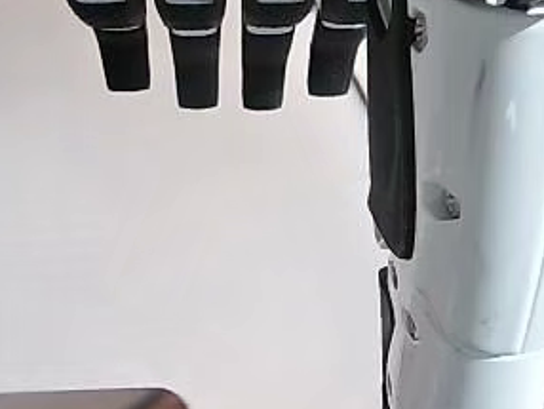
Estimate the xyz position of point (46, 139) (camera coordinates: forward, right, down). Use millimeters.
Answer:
(711, -266, -76)

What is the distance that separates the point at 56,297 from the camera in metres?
0.707

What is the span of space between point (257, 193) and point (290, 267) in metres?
0.133

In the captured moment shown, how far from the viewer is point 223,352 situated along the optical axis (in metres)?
0.879

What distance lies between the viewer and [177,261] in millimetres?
843

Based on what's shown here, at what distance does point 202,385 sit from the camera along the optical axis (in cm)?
84.6

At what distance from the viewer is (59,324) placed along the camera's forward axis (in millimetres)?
706

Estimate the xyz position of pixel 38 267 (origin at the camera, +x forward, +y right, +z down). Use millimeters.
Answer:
(696, -264, 70)

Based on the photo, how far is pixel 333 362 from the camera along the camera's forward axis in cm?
107.0

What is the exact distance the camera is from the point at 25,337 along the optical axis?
0.672 meters

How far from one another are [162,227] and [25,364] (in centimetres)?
24.3

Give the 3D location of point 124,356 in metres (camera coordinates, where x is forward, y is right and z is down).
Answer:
(0.760, -0.179, 0.182)

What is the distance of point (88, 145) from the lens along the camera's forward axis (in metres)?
0.752

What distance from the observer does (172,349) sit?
0.817 metres
